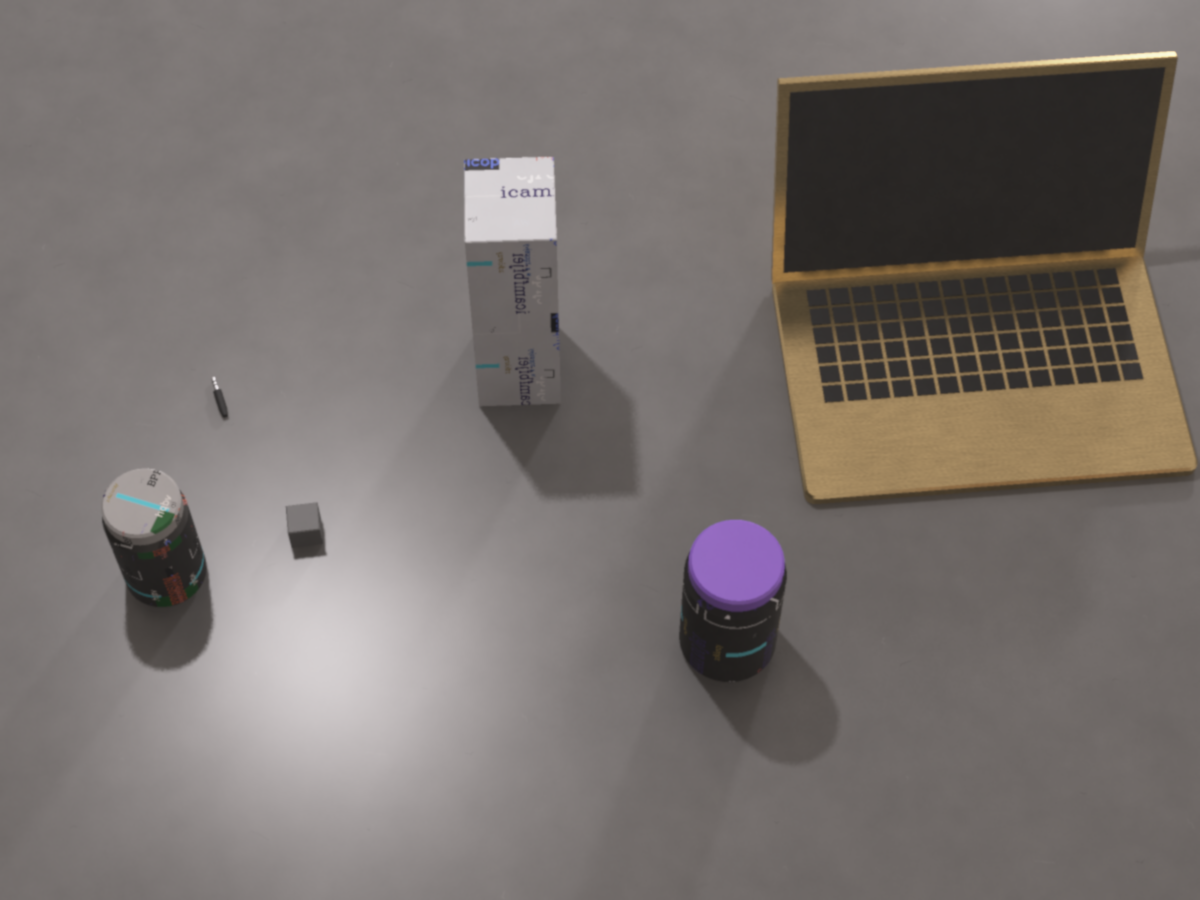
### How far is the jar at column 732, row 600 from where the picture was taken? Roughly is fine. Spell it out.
one hundred fifty-four centimetres

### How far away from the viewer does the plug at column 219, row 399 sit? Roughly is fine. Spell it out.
one hundred seventy-seven centimetres

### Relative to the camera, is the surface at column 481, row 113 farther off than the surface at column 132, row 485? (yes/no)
yes

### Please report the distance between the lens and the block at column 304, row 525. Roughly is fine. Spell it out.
one hundred sixty-nine centimetres

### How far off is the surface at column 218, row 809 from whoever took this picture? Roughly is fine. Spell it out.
one hundred sixty centimetres

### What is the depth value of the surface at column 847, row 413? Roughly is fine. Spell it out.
one hundred seventy-six centimetres

